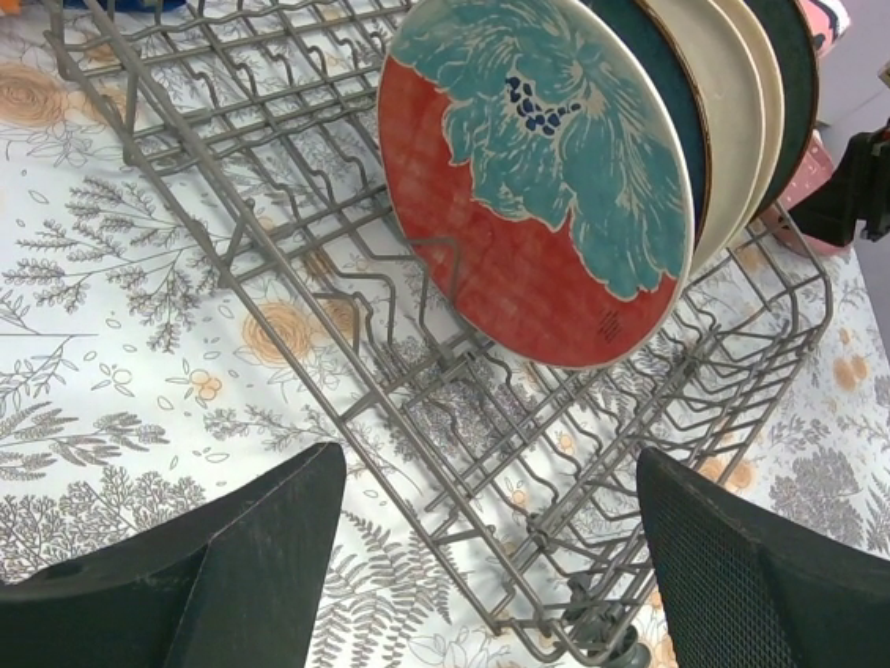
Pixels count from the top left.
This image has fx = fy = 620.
> gripper to the rack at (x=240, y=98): go left or go right?
left
> If we only count the gripper's forward direction, how far is the rack from the fingertips? Report lengths in meters.
0.31 metres
